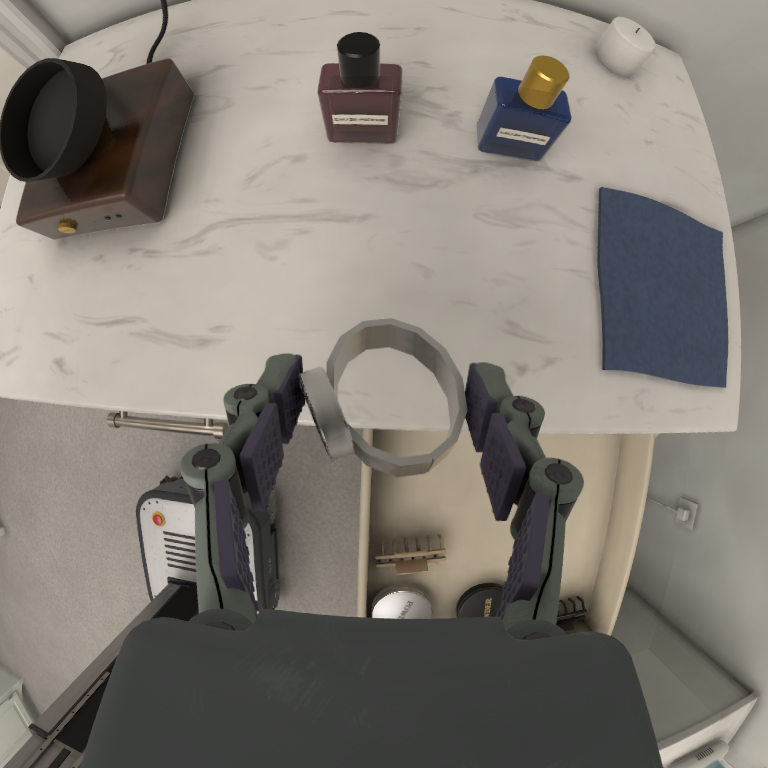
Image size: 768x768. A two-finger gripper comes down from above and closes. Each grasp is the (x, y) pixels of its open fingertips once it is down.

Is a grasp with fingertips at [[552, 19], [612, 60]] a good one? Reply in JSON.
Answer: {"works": false, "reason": "slips"}

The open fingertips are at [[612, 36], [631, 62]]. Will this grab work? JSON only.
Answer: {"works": false, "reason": "too_narrow"}

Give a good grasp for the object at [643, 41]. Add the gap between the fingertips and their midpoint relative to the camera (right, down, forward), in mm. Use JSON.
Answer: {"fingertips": [[595, 28], [650, 71]], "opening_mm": 73, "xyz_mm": [249, -348, 246]}

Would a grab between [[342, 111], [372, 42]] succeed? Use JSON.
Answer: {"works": true}

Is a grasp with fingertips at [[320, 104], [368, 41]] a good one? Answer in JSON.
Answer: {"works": true}

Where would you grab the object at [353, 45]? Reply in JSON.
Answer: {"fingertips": [[311, 77], [408, 75]]}

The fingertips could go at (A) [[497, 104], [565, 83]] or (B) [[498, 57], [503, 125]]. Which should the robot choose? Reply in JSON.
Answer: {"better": "A", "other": "slips"}

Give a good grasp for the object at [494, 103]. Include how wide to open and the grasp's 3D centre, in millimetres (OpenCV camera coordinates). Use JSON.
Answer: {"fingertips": [[496, 63], [582, 118]], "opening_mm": 71, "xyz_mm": [107, -203, 202]}

